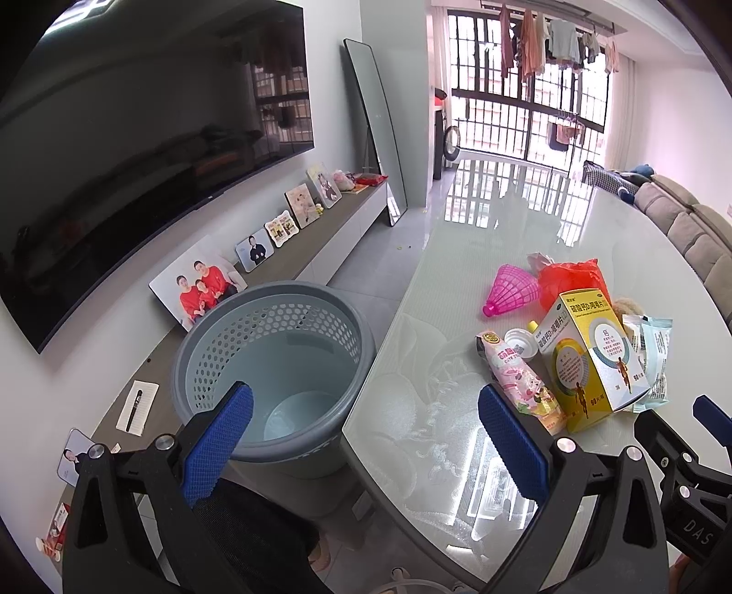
Estimate, in the real 3D scene, the distance from the grey perforated bin at 274,365 to the point at 549,243.

Just about 56.0 centimetres.

For this image, determine the depth of the grey perforated bin at 274,365.

The camera is 48.0 centimetres from the grey perforated bin at 274,365.

How long would a straight line from the pink shuttlecock at 512,292 to the point at 292,140 be?

120.0 centimetres

